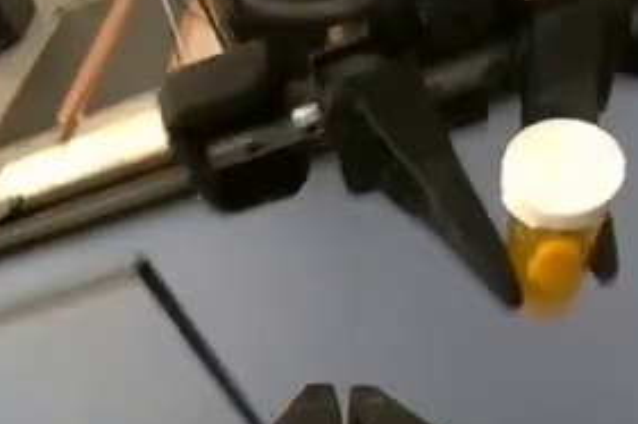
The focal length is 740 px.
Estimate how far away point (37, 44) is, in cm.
387.6
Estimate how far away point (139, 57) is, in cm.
313.4
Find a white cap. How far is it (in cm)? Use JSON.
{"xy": [566, 155], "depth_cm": 16.5}
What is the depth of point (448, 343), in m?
0.407
